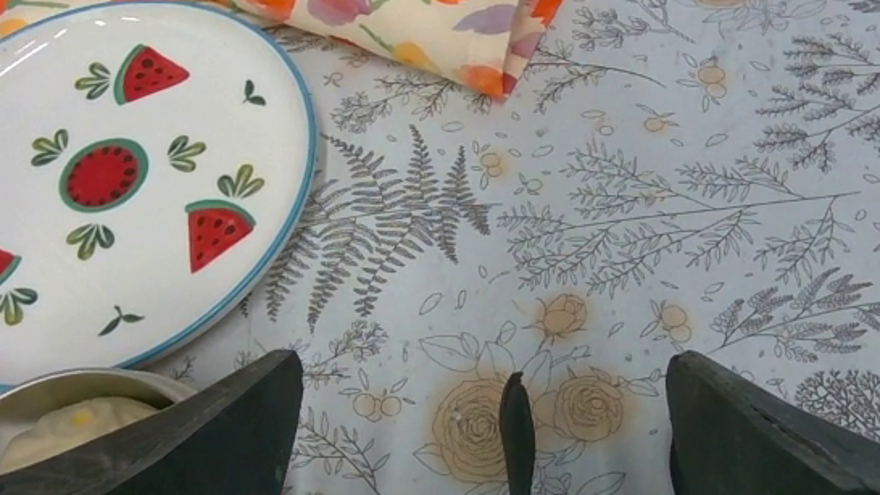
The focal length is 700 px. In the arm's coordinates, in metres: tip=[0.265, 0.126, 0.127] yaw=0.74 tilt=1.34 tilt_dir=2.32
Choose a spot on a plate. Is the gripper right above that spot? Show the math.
Plate: at (94, 171)
Where the gripper would land: (508, 478)
Error right in the picture ~ -0.191 m
Error up in the picture ~ 0.141 m
Picture right, in the arm's axes = (cos(yaw), sin(yaw)) = (cos(0.74), sin(0.74)) = (0.738, 0.674)
Picture up, in the arm's axes = (-sin(yaw), cos(yaw)) = (-0.674, 0.738)
Move = error right * picture right + error up * picture up = -0.191 * (0.738, 0.674) + 0.141 * (-0.674, 0.738) = (-0.236, -0.025) m
Goal = tip + move = (0.265, 0.126) + (-0.236, -0.025) = (0.029, 0.101) m
Length of the move = sqrt((-0.236)**2 + (-0.025)**2) = 0.237 m
Lined up (within 0.02 m)? 0.237 >= 0.02, so no
